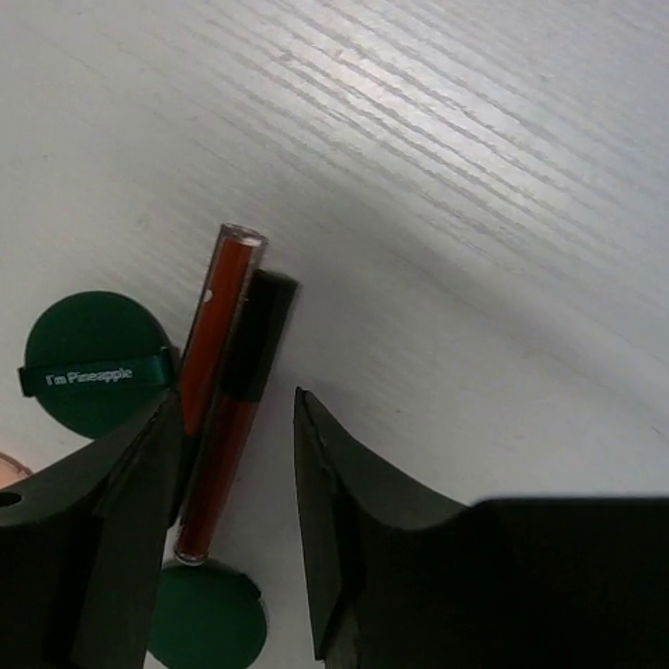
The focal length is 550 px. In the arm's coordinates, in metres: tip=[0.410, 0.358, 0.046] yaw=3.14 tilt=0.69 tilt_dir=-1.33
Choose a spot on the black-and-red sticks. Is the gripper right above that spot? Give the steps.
Black-and-red sticks: pixel (219, 329)
Spot straight below the gripper: (249, 385)
Error right in the picture ≈ -0.009 m
Error up in the picture ≈ 0.018 m
Picture right, in the arm's axes = (cos(yaw), sin(yaw)) = (cos(3.14), sin(3.14)) = (-1.000, 0.002)
Picture up, in the arm's axes = (-sin(yaw), cos(yaw)) = (-0.002, -1.000)
Move = error right · picture right + error up · picture up = -0.009 · (-1.000, 0.002) + 0.018 · (-0.002, -1.000) = (0.009, -0.018) m
Target = tip + move = (0.410, 0.358) + (0.009, -0.018) = (0.419, 0.340) m
Length of the move = √(0.009² + (-0.018)²) = 0.02012 m
Lined up (within 0.02 m)? 0.02012 ≥ 0.02, so no
